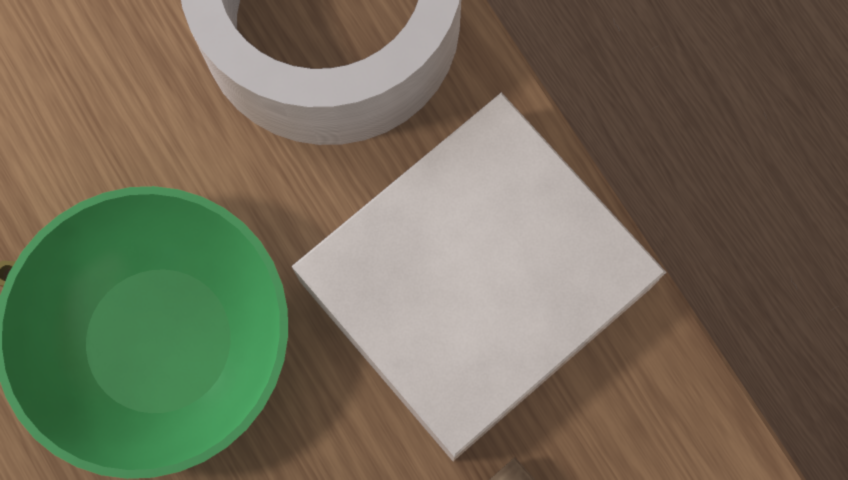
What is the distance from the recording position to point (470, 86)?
20.41 inches

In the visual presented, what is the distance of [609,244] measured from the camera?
47.0 cm

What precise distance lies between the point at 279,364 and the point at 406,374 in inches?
1.78

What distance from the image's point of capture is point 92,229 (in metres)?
0.483

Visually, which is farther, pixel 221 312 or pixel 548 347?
pixel 221 312

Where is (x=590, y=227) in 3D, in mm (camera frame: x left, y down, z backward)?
(-61, -5, -471)

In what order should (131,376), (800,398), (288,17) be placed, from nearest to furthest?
(131,376), (288,17), (800,398)

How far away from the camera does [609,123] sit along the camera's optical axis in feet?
4.505

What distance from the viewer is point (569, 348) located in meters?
0.462

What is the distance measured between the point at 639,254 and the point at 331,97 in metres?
0.125

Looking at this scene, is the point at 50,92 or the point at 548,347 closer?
the point at 548,347

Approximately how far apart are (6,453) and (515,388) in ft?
0.637

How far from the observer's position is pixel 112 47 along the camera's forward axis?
20.57 inches

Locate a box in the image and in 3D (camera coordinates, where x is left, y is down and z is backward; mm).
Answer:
(477, 275), at (-19, 13, -468)

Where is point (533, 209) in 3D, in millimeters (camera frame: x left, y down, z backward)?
(-40, -11, -473)

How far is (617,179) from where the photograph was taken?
1360 millimetres

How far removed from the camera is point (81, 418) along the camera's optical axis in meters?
0.477

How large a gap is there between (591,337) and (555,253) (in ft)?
0.108
